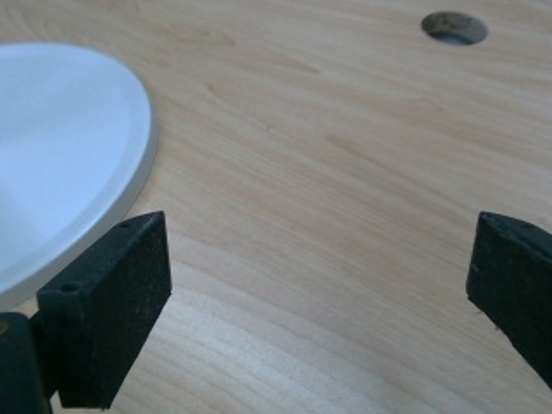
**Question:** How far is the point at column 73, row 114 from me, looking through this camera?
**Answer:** 22.2 centimeters

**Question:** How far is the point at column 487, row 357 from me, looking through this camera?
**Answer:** 14.6 centimeters

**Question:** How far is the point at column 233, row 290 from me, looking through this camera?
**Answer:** 16.7 centimeters

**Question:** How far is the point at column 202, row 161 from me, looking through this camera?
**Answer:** 21.2 centimeters

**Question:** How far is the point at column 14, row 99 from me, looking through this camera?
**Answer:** 23.2 centimeters

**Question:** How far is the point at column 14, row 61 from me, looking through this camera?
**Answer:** 25.6 centimeters

